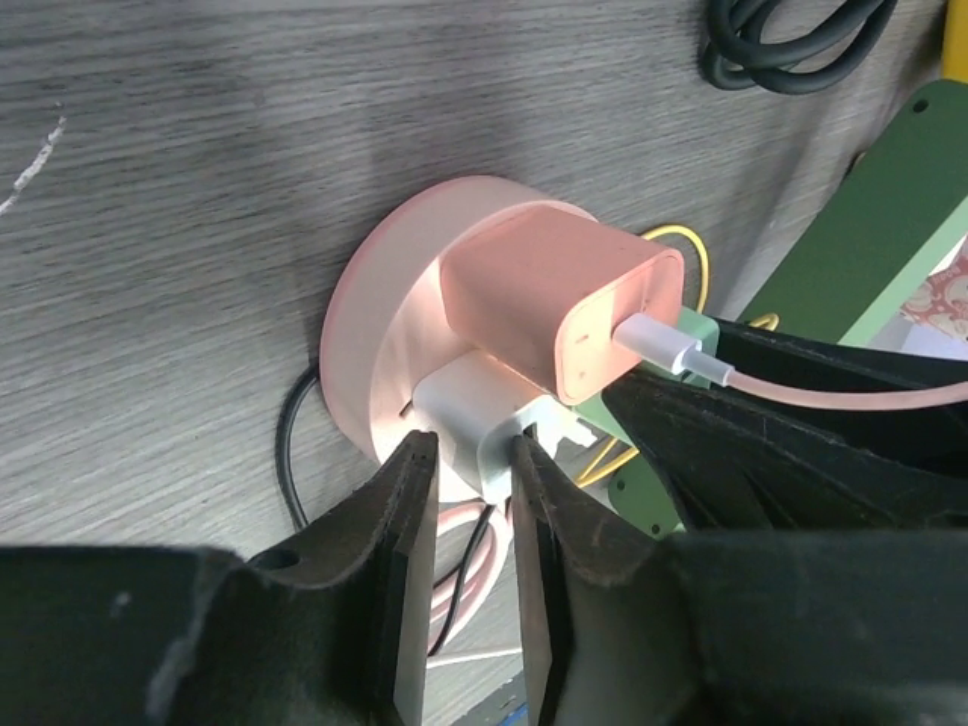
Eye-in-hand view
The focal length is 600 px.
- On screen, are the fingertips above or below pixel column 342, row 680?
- Above.
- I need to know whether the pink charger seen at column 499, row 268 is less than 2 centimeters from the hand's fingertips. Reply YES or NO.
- NO.
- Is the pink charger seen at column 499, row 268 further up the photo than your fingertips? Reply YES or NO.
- YES.
